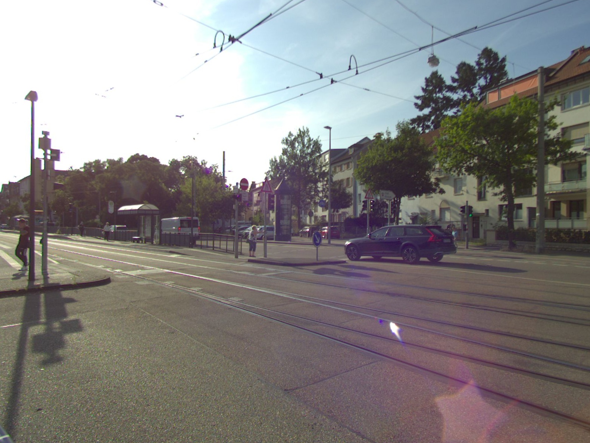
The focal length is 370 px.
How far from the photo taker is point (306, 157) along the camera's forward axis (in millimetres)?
59365

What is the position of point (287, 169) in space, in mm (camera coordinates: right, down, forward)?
(-1219, -7793, 57542)

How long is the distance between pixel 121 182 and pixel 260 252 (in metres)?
41.0

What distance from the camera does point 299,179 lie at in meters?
59.6

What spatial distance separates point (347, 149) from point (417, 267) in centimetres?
6086

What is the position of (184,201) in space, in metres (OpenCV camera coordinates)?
(-14.32, -2.44, 46.96)

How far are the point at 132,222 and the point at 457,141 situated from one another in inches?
1937

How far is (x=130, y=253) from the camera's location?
2115cm

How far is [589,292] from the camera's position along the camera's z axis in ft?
28.4

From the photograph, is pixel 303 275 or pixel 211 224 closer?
pixel 303 275

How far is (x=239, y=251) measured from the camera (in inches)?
945

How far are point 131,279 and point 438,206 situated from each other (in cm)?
4117

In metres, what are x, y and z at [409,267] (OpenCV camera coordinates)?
(3.92, 1.56, 13.26)

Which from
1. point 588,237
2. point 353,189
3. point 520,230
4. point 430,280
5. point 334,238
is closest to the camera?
point 430,280

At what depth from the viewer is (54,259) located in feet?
53.3

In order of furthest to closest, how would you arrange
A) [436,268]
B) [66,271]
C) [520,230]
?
[520,230], [436,268], [66,271]

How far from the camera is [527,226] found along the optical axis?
34.8 m

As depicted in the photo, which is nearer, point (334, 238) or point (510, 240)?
point (510, 240)

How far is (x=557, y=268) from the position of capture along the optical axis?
43.7 ft

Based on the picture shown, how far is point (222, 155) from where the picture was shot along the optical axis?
161 ft

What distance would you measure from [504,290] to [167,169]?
71.8m

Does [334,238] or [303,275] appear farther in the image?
[334,238]

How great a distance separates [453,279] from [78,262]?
1427cm
